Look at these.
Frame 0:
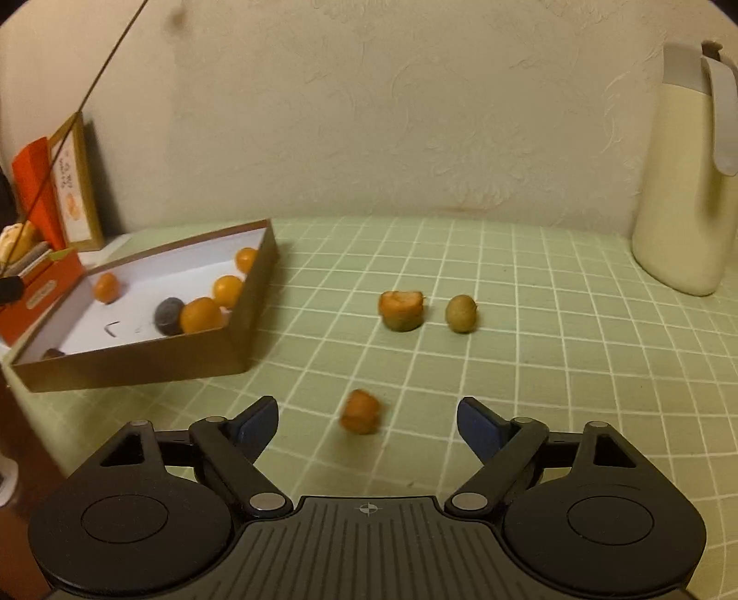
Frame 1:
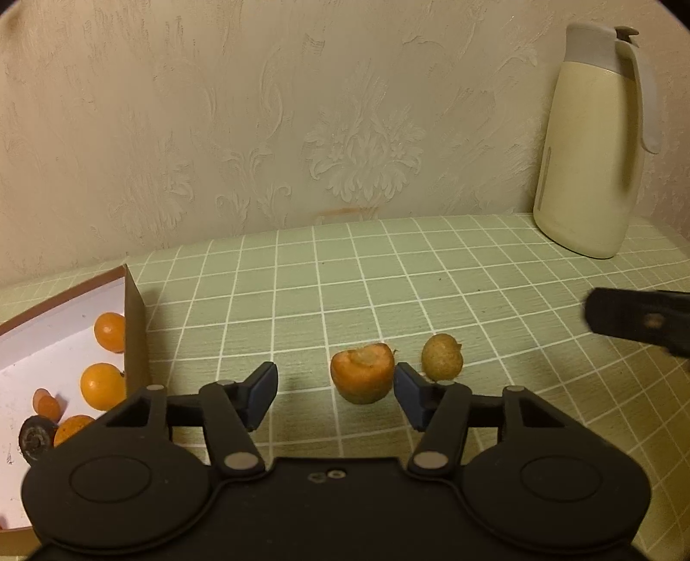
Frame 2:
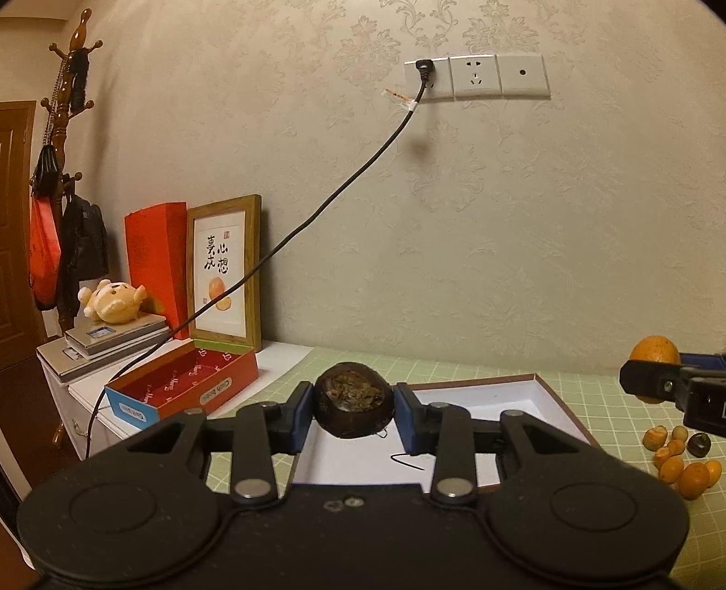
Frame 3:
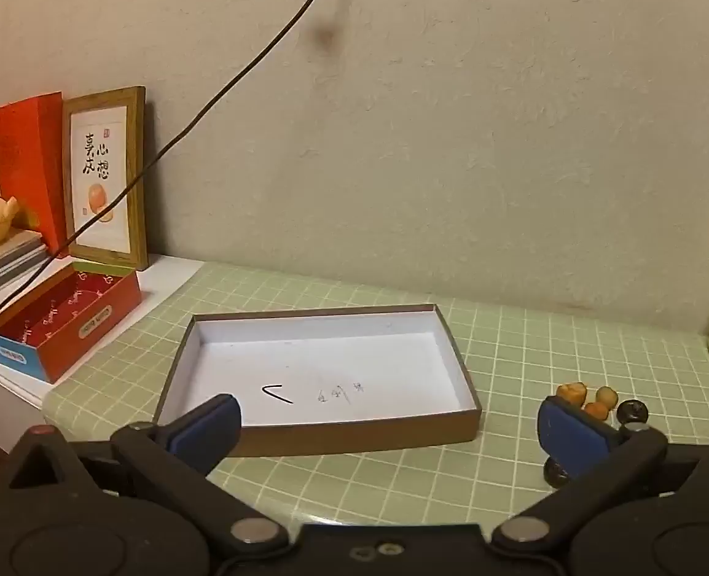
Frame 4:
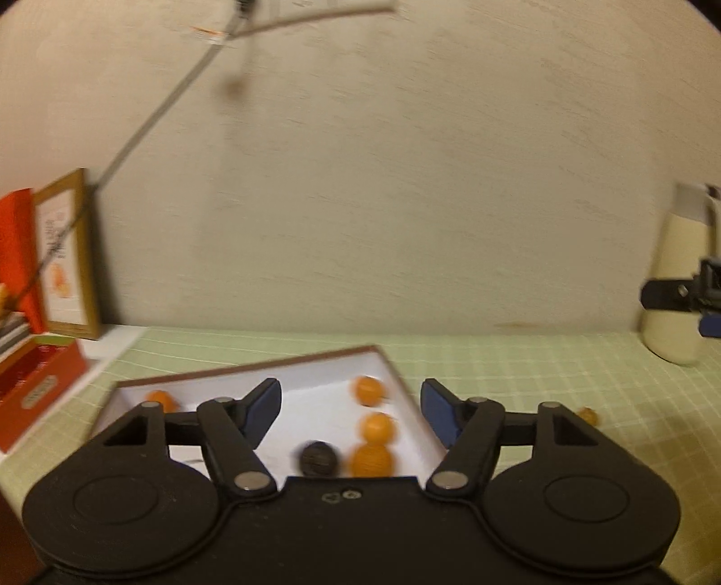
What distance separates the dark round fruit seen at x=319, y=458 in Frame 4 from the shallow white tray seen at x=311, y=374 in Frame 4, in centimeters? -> 13.8 centimetres
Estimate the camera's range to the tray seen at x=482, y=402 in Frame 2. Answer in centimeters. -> 46.8 centimetres
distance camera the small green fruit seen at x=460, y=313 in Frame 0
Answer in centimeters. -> 25.4 centimetres
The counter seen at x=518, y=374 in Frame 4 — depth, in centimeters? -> 38.3 centimetres
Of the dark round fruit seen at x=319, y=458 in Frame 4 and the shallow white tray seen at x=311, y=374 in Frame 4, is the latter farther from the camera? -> Yes
